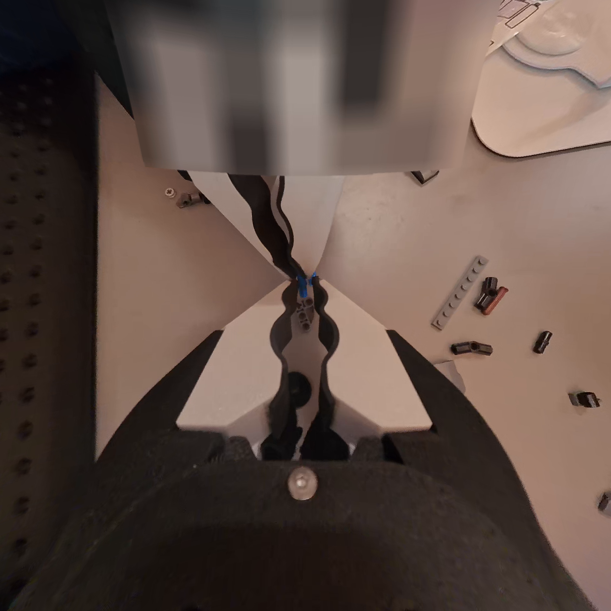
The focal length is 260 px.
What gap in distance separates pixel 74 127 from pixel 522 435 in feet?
1.37

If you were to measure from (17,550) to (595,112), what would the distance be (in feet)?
1.66

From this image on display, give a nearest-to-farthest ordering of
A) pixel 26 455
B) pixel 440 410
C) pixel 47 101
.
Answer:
pixel 440 410, pixel 26 455, pixel 47 101

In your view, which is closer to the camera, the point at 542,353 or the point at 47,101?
the point at 542,353

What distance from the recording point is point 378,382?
75 mm

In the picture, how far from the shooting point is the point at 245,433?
66 mm

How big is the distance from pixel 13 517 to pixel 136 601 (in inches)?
8.27

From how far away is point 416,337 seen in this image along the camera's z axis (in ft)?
0.60

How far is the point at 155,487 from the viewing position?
52 millimetres

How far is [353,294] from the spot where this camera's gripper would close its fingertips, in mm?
54

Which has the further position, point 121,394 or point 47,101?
point 47,101

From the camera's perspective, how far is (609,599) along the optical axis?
0.15 m

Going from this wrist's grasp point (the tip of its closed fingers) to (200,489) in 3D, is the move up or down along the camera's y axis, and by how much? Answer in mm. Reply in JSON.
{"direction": "down", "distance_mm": 49}

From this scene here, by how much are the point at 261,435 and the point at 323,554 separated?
0.03m

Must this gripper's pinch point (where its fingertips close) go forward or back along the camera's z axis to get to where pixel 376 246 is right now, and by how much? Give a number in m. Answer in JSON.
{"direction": "forward", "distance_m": 0.047}

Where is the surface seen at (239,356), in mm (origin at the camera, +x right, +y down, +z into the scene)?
(-21, 17, 82)

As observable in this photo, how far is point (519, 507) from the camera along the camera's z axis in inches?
1.96

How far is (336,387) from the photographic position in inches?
2.88

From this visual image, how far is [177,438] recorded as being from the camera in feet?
0.20

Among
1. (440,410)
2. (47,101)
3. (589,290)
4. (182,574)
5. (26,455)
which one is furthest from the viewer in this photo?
(47,101)

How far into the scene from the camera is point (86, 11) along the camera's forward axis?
69 mm

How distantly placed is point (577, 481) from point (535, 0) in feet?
1.25

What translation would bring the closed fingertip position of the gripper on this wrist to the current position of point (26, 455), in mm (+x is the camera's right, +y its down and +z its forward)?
(-176, 109, 9)

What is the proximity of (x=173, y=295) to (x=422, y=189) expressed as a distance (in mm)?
216

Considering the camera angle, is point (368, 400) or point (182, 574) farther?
point (368, 400)

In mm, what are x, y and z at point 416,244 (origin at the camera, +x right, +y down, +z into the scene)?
(86, -47, 198)

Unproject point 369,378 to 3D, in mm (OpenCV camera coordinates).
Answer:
(19, 22, 75)
